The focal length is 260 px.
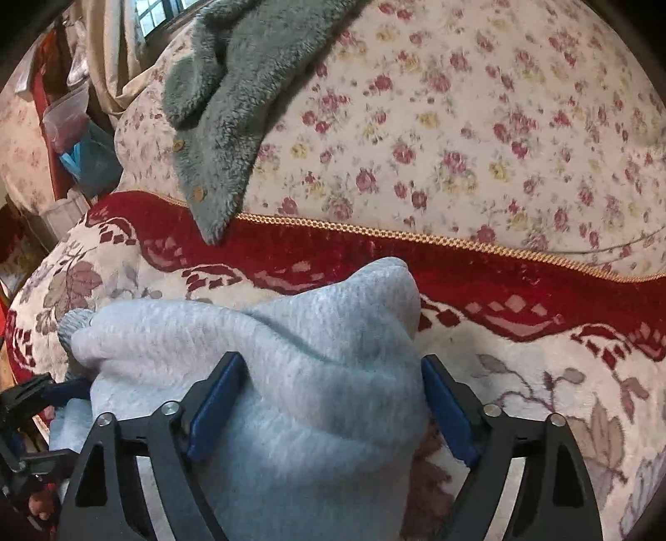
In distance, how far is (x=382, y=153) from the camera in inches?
10.89

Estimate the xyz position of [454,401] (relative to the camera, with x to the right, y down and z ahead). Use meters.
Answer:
(0.045, 0.041, 0.077)

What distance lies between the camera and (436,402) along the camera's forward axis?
3.67 inches

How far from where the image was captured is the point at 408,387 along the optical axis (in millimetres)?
102

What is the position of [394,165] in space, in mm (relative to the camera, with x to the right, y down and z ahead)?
(78, -145, 275)

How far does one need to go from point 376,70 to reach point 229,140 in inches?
8.86

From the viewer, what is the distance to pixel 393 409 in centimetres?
9.5

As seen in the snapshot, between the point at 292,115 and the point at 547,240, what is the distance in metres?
0.39

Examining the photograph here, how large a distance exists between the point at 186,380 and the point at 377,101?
13.76 inches

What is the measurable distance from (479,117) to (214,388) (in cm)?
35.7

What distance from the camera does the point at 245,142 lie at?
0.31 meters

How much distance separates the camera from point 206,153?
0.32 metres

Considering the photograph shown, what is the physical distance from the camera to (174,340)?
107 millimetres

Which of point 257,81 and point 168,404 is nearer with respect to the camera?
point 168,404

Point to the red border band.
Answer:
[374, 254]

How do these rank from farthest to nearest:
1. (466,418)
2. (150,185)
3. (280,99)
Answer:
(150,185), (280,99), (466,418)

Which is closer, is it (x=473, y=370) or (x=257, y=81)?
(x=473, y=370)

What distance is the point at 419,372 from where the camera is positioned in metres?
0.11
